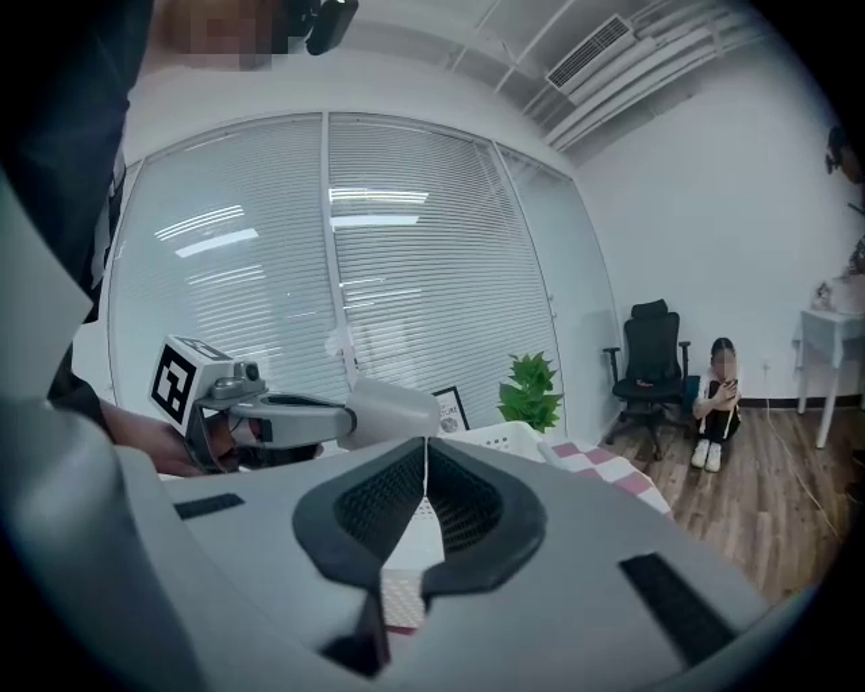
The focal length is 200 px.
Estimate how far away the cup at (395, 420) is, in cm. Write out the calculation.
True size ≈ 7.8 cm
Edge pixels: (354, 411), (440, 430)
Apparent size = √((440 - 354)² + (430 - 411)²) = 88 px
Distance from the camera = focal length · true size / apparent size = 200 · 7.8 / 88 = 17.7 cm
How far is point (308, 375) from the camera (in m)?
0.618
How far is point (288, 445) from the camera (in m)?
0.132
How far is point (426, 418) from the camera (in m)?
0.170
